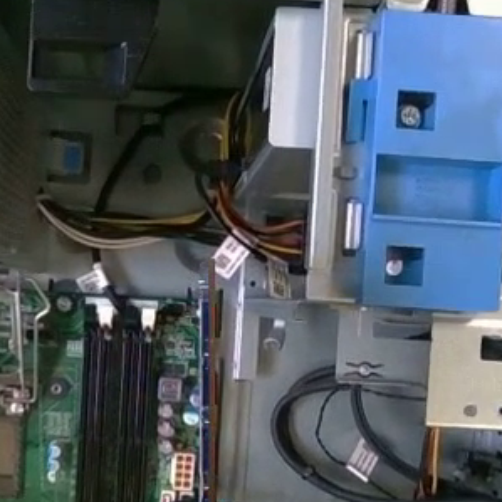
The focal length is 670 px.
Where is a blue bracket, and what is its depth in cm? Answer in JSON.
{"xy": [427, 133], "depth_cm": 18.2}
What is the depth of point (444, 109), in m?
0.182
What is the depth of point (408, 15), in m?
0.181
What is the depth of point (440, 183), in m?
0.189
